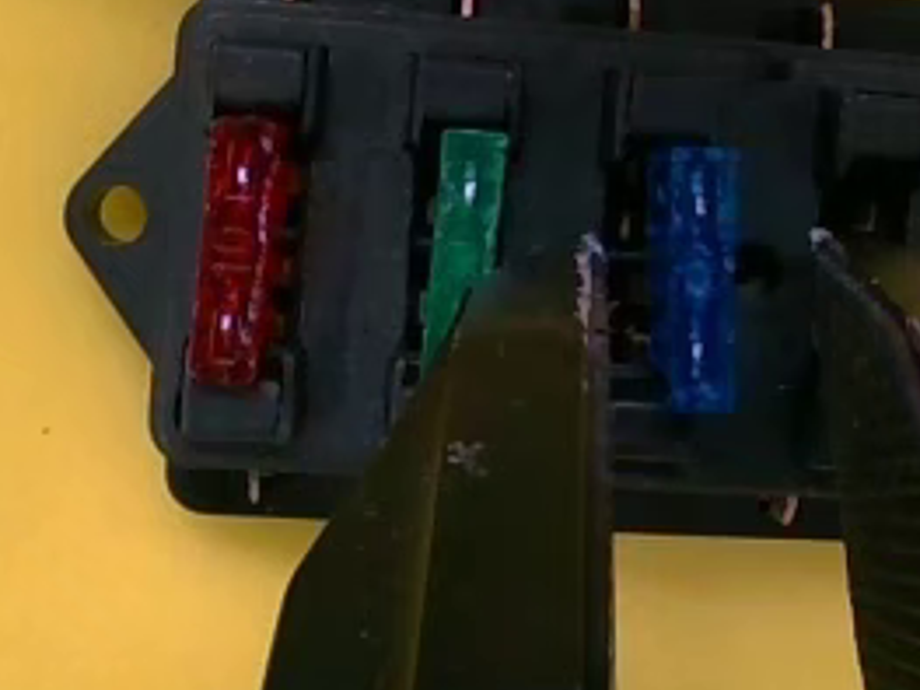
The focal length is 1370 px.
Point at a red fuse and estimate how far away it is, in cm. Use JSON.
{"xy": [250, 152], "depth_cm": 11.1}
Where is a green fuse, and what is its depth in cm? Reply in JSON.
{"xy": [473, 159], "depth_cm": 11.4}
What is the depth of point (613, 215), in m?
0.117
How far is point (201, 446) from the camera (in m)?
0.111
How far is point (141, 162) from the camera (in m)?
0.120
